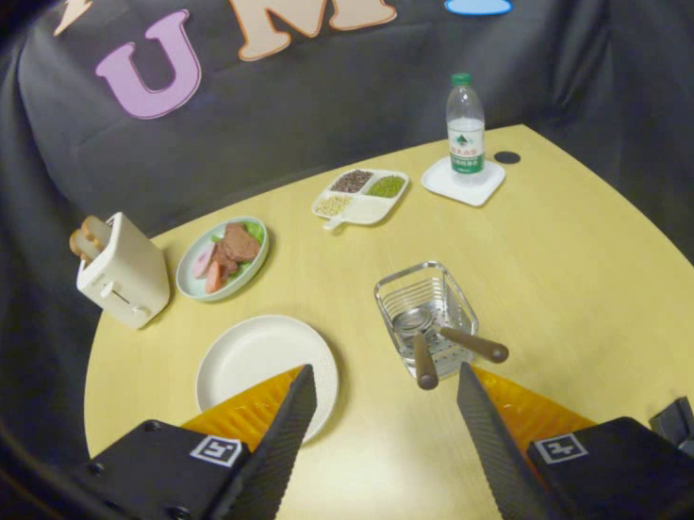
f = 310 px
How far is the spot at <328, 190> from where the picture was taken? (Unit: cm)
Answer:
~63.0 centimeters
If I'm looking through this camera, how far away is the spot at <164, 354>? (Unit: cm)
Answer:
~45.8 centimeters
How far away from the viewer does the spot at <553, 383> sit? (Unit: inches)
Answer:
~10.0 inches
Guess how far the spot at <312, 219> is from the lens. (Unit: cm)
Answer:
~59.2 centimeters
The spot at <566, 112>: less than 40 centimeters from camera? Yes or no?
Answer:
No
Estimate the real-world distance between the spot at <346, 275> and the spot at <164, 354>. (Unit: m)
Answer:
~0.369 meters
